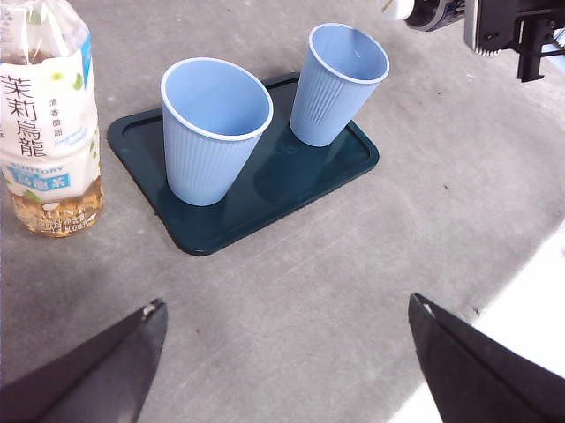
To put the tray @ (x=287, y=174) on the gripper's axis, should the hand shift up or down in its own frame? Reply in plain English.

For pointing at the tray @ (x=287, y=174), the required vertical shift in the end effector's frame is down.

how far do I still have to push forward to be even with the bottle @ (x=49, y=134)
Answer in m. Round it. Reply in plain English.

The gripper's remaining advance to be level with the bottle @ (x=49, y=134) is 0.12 m.

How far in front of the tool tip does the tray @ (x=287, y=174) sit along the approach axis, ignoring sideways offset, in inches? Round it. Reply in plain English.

The axial distance from the jaws to the tray @ (x=287, y=174) is 12 in.

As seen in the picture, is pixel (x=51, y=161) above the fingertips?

Yes.

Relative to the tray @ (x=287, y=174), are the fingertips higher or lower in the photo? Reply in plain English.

In the photo, the fingertips appear lower than the tray @ (x=287, y=174).

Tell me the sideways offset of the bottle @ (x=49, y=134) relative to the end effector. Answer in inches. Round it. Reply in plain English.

The left/right displacement of the bottle @ (x=49, y=134) relative to the tool tip is 5 in left.

